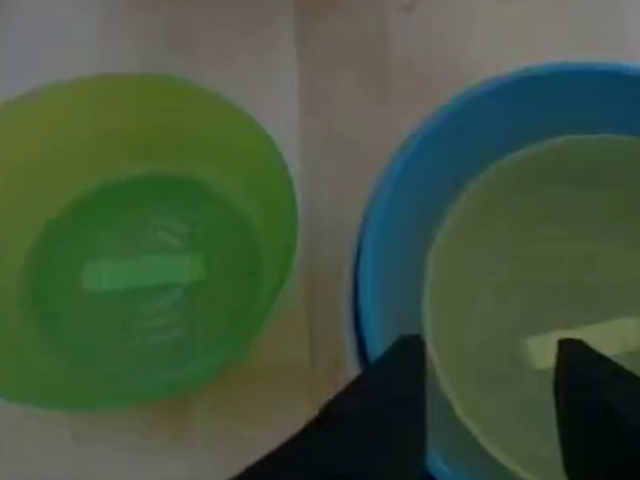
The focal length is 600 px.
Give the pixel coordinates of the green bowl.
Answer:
(100, 241)

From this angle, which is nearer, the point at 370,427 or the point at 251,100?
the point at 370,427

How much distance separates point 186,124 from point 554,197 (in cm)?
14.7

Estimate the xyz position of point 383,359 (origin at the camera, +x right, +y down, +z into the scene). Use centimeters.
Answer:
(1.0, 1.9, 9.4)

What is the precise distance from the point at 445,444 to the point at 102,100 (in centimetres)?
18.3

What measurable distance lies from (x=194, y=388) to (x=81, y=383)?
3.8 cm

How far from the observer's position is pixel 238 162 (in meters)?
0.251

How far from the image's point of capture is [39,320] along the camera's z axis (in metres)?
0.241

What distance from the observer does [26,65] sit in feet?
0.976

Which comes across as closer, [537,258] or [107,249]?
[537,258]

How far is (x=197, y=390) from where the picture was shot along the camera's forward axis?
0.231 metres

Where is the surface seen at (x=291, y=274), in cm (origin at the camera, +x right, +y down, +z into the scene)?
(-1.0, 1.4, 24.8)

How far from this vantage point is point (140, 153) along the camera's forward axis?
0.264 metres

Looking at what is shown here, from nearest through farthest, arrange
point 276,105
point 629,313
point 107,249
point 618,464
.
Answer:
1. point 618,464
2. point 629,313
3. point 107,249
4. point 276,105

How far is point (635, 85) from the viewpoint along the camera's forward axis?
189 mm

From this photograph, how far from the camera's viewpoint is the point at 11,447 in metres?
0.225

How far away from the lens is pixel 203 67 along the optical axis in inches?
11.60

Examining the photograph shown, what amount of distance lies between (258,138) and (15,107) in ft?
0.281
